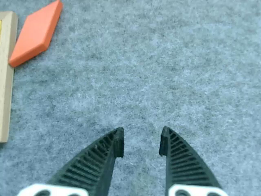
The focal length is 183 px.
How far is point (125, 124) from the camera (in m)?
0.148
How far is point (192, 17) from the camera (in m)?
0.171
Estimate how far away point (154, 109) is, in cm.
15.0
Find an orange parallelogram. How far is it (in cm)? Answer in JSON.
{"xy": [37, 32], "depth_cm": 16.4}
